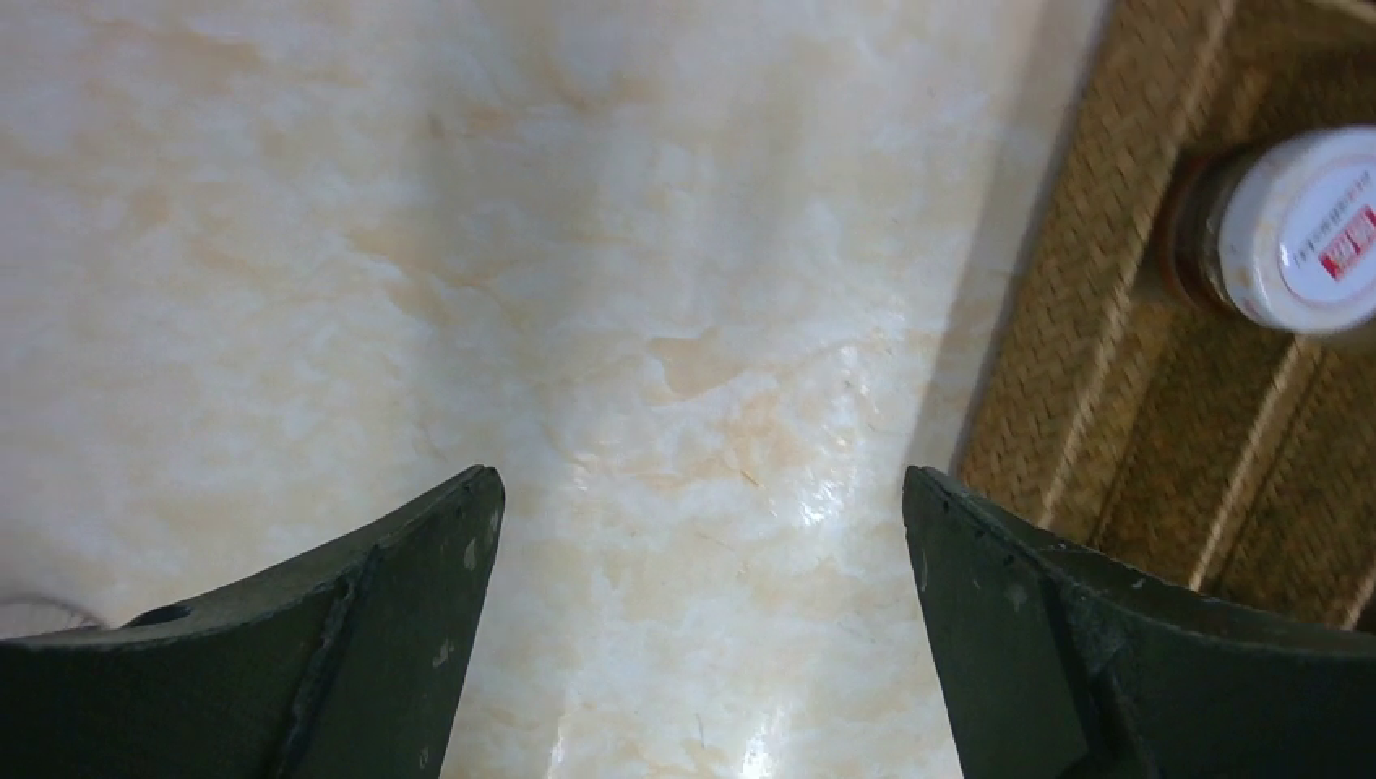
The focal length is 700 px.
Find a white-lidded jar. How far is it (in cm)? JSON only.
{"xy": [1263, 239], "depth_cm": 21.0}
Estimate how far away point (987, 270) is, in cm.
30.4
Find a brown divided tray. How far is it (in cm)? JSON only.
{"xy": [1172, 430], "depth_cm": 31.0}
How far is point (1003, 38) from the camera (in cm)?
27.8
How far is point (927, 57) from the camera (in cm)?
27.7
